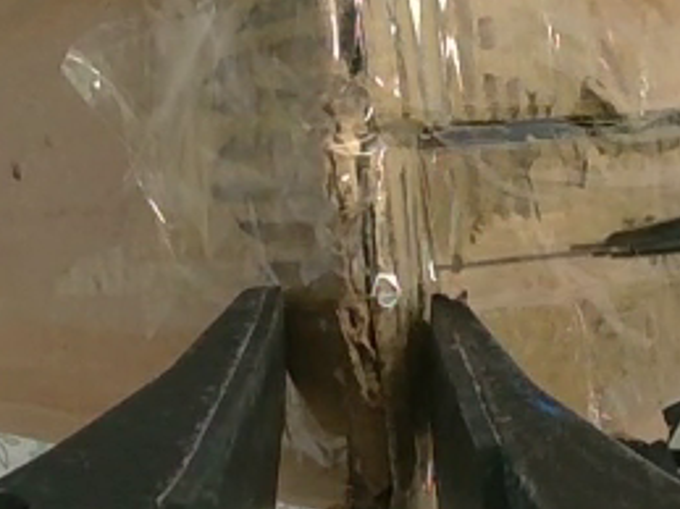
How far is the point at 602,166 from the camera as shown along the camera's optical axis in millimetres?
178

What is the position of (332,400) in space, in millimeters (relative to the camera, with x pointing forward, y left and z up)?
(140, 1, -19)

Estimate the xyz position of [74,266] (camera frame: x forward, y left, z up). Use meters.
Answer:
(0.182, 0.046, -0.002)

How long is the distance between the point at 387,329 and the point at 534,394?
0.121ft

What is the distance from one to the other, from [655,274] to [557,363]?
35 mm

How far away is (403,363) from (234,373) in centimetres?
3.6

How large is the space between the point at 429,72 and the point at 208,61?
0.03 metres

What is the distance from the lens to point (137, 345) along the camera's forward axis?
0.17 m

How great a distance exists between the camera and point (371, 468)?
13.9 centimetres

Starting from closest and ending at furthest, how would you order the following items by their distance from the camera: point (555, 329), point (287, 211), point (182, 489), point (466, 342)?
point (182, 489), point (466, 342), point (287, 211), point (555, 329)

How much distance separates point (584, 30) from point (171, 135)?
74 millimetres

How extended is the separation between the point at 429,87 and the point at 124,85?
5.2cm

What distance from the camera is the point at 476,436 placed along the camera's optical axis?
9.2 cm

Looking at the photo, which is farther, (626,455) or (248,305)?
(248,305)

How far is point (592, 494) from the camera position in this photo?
0.08 meters

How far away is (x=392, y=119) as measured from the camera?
0.14m

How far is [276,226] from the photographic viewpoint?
0.14 meters

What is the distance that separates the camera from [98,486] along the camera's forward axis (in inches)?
3.16

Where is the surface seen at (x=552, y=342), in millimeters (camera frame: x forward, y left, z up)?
(166, -34, -14)

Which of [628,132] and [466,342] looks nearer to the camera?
[466,342]

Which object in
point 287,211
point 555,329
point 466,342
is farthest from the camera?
point 555,329

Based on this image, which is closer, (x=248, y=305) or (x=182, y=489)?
(x=182, y=489)

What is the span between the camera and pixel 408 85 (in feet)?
0.47
